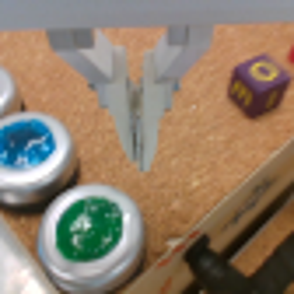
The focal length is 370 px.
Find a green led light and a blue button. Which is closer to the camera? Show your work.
Green led light: pixel (92, 229), depth ≈ 22.6 cm
Blue button: pixel (22, 145), depth ≈ 26.1 cm
Depths: 22.6 < 26.1
Answer: green led light
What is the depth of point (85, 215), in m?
0.231
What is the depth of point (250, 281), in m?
0.314
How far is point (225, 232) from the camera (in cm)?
41.8
